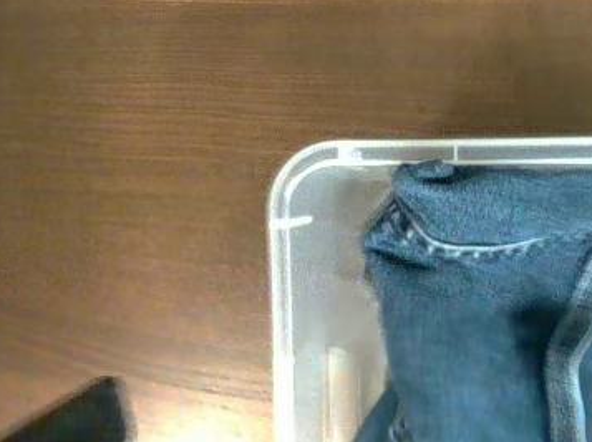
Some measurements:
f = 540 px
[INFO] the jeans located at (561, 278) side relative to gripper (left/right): right
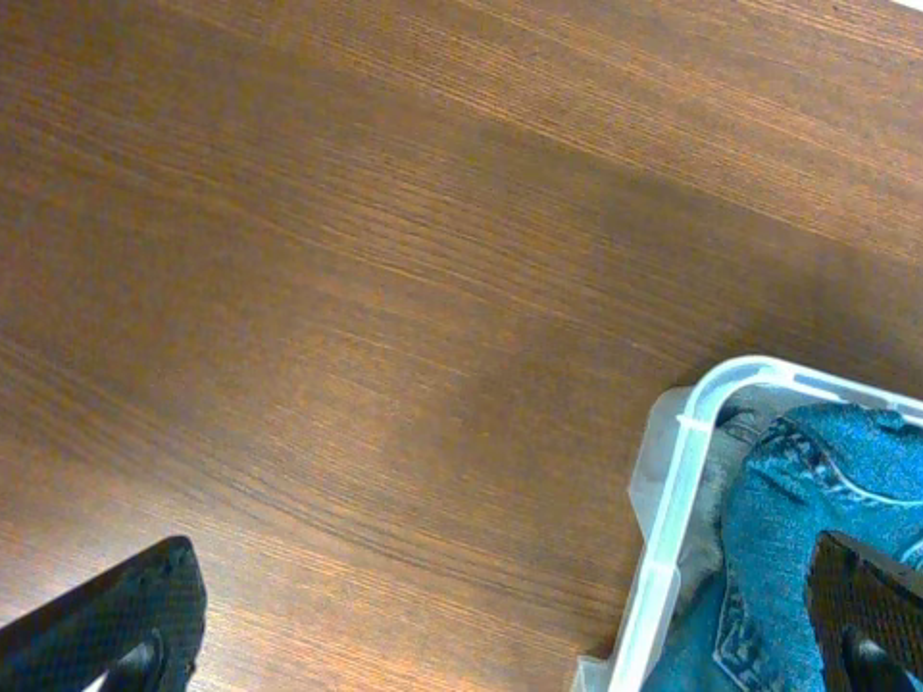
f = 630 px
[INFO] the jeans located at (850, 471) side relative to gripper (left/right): right
